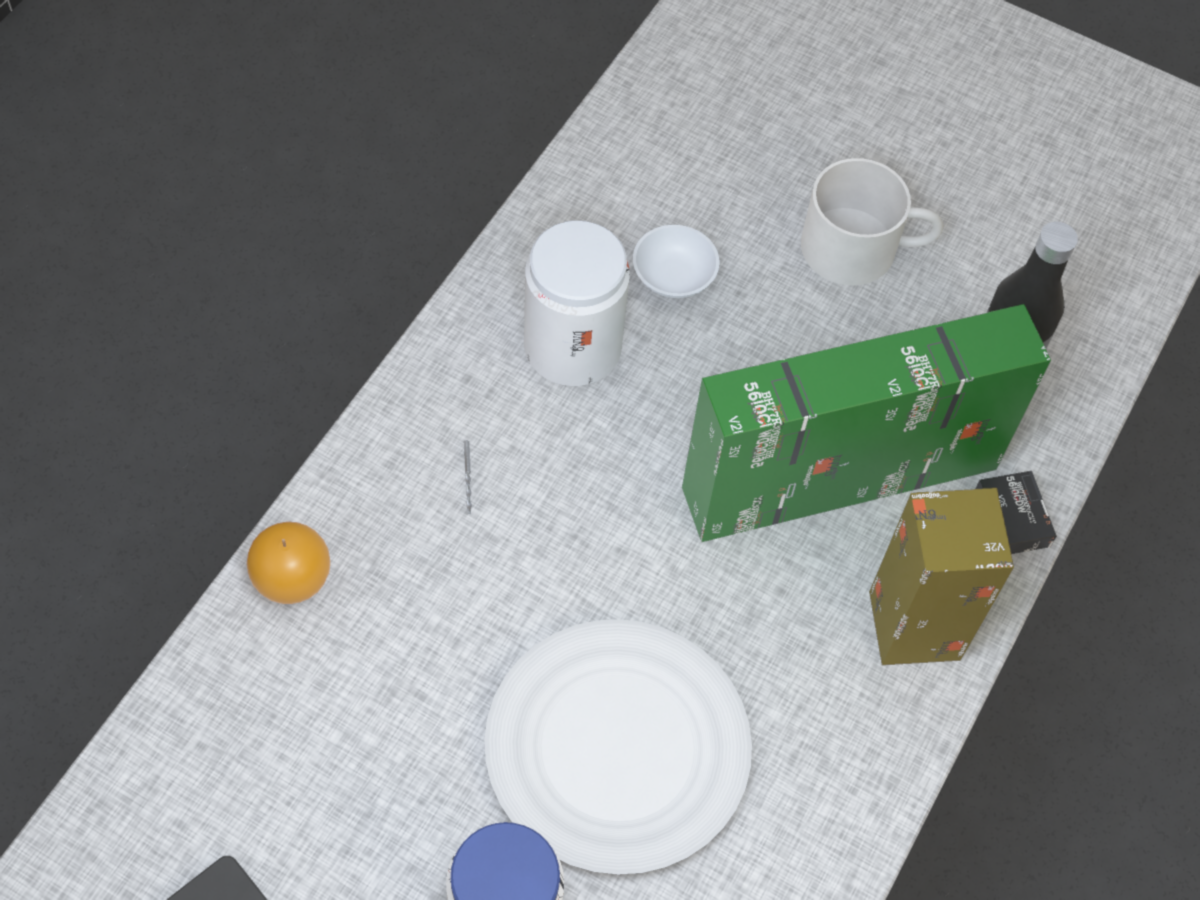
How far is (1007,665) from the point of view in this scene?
226.1 centimetres

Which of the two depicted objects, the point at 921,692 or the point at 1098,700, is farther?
the point at 1098,700

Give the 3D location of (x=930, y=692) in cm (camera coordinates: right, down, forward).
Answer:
(27.6, 20.3, 149.8)

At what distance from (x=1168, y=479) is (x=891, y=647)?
107.5cm

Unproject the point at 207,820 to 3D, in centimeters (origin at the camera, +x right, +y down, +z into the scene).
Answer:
(-31.0, 29.2, 141.6)

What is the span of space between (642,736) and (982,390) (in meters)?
0.395

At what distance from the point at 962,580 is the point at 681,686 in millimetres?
256

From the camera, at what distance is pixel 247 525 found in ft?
7.567

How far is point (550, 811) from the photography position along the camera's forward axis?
142.2cm

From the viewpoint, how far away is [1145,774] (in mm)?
2198

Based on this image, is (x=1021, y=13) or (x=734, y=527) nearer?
(x=734, y=527)

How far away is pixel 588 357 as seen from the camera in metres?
1.583

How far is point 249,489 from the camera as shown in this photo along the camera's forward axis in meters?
2.332

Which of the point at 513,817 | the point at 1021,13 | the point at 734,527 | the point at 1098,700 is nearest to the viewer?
the point at 513,817

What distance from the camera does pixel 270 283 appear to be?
2.491m

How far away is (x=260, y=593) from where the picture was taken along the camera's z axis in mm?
1483

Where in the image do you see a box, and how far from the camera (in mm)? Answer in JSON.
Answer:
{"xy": [940, 575], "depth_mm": 1357}

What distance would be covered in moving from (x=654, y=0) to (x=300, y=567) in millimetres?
1575
